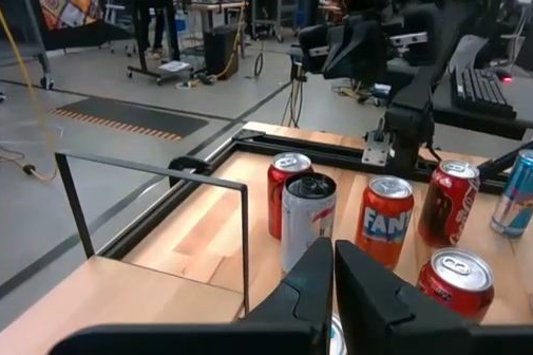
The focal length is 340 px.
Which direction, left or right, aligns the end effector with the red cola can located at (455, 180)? Right.
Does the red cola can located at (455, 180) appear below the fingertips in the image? No.
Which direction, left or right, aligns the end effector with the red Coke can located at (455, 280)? Right.
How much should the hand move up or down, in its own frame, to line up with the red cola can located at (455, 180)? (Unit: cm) Down by 8.7 cm.
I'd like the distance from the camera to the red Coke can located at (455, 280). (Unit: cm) 29.6 cm.
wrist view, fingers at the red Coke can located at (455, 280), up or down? Down.
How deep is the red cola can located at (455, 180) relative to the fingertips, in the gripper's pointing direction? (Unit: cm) 34.9 cm.
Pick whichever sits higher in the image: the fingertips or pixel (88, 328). The fingertips.
